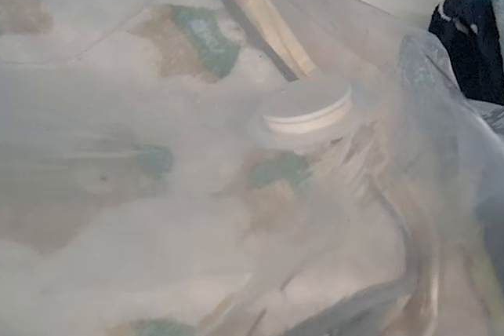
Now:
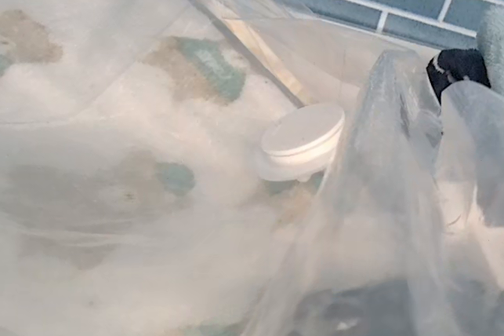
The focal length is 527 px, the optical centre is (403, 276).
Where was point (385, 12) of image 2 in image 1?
out of view
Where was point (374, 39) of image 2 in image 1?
out of view
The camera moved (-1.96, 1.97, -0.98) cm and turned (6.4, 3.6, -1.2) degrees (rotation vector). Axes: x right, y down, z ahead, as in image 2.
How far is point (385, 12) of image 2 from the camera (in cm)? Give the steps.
Match in image 1: out of view, so can't triangulate
Depth ≈ 55.8 cm
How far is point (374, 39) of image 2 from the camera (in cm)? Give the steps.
Match in image 1: out of view, so can't triangulate
Depth ≈ 54.8 cm
